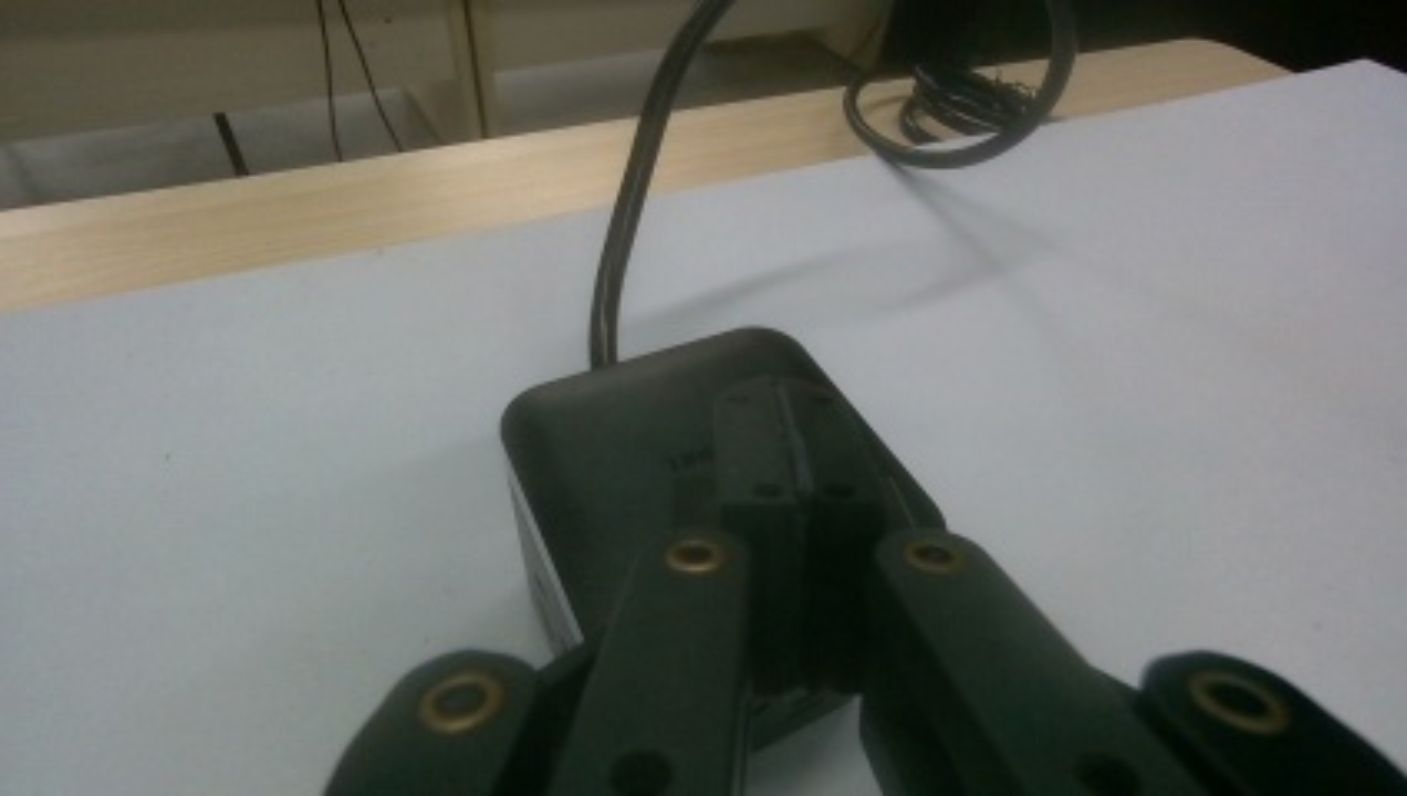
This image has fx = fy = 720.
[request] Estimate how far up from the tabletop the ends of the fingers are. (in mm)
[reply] 65 mm
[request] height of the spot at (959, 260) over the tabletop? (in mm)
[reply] 0 mm
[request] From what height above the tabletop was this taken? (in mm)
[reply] 151 mm
